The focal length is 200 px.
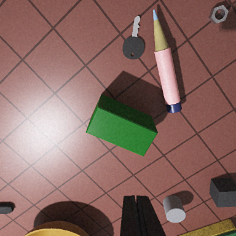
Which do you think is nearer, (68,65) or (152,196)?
(68,65)

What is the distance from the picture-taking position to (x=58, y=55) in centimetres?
25.3

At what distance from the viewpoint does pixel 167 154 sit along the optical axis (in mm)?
304

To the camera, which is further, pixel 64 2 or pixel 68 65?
pixel 68 65

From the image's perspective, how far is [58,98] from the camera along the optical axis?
0.896 feet

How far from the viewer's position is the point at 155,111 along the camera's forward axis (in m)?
0.279

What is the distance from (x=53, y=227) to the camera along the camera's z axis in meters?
0.309

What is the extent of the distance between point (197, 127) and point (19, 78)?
0.250 m

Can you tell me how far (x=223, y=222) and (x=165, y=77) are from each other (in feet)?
0.899

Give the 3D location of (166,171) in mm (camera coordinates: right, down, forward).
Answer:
(74, 83, 316)

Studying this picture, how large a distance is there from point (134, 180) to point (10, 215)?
231 mm

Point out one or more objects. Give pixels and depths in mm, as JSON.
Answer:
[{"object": "block", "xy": [122, 125], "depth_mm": 230}, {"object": "marker", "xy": [166, 69], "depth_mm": 240}, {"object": "key", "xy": [133, 43], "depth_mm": 244}, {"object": "cylinder", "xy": [174, 209], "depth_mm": 307}, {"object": "nut", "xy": [223, 14], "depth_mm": 231}]

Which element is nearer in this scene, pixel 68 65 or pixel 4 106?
pixel 68 65

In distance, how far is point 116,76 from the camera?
0.859 feet

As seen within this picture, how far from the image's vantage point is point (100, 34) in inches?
9.57

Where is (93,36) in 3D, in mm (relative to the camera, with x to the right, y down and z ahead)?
(-29, -98, 244)

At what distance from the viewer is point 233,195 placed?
0.968 ft

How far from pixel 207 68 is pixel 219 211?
0.794 feet
